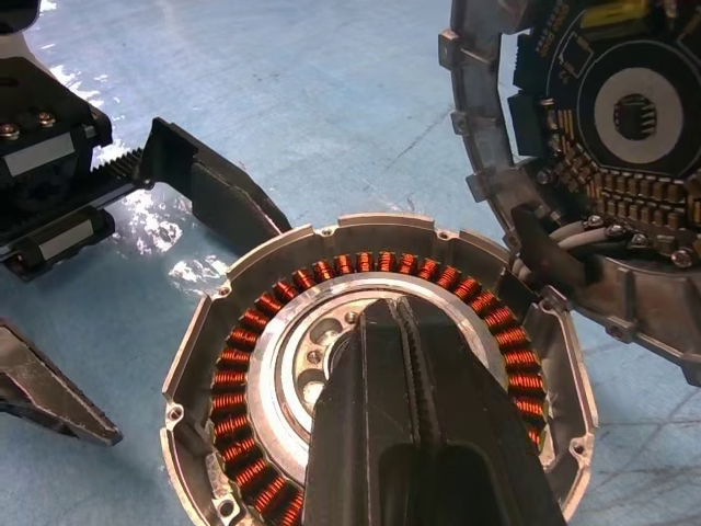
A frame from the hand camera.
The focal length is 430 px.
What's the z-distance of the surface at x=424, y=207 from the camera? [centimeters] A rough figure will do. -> 18 centimeters
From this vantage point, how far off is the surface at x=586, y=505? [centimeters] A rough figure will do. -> 11 centimeters
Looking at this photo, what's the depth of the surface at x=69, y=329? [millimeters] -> 158 millimeters
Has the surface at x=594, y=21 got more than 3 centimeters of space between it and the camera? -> Yes
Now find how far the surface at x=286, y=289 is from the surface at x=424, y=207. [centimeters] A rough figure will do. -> 8 centimeters
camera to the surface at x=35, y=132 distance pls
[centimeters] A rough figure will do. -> 13 centimeters
